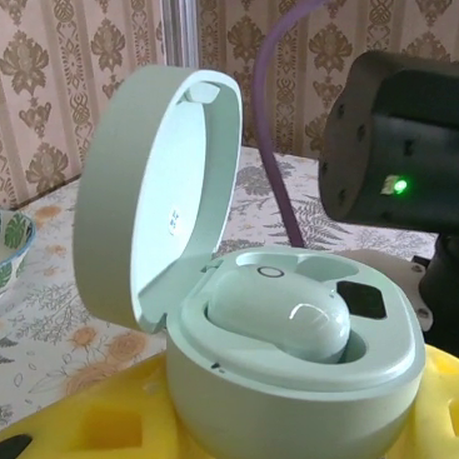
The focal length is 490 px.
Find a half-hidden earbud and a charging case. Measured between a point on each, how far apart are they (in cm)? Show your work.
Half-hidden earbud: at (270, 304), depth ≈ 8.0 cm
Charging case: at (282, 417), depth ≈ 6.8 cm
Offset across the image ≈ 1.3 cm
Depth offset = 8.0 − 6.8 = 1.2 cm
Distance = √(offset across the image² + depth offset²) = √(1.3² + 1.2²) = 1.8 cm
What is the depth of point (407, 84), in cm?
17.5
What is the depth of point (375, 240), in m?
0.546
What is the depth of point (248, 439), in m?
0.071
